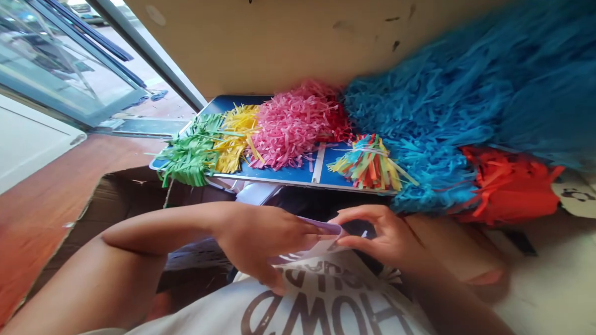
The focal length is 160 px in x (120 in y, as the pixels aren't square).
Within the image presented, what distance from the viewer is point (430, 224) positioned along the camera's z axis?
0.554 meters

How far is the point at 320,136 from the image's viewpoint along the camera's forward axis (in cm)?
54.4

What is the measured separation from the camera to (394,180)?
0.399 meters

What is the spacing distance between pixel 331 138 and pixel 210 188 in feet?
2.251

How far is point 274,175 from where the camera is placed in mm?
484

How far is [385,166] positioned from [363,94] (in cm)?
37.3

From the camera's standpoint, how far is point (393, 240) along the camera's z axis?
0.180 meters

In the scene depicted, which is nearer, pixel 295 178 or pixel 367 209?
pixel 367 209

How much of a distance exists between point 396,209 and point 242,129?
0.622 m

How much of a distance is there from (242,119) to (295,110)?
21.4cm

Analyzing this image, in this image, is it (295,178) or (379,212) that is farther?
(295,178)

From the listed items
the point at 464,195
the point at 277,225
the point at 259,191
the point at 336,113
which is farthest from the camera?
the point at 259,191

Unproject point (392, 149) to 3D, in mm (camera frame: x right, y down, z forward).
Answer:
(293, -73, 477)

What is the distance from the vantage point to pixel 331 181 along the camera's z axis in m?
0.447

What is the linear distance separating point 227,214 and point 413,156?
1.616 feet

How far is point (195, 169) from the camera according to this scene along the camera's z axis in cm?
51.8

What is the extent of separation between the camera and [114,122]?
152.1 centimetres

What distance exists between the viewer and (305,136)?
0.512 metres

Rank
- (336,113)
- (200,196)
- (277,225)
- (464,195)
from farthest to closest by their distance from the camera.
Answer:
(200,196), (336,113), (464,195), (277,225)

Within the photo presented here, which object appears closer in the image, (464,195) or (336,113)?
(464,195)

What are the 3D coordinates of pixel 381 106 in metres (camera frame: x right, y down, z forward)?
(0.288, -0.280, 0.531)

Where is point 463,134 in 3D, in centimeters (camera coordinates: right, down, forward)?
(42.9, -11.3, 39.4)

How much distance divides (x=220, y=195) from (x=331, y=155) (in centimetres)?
70.4
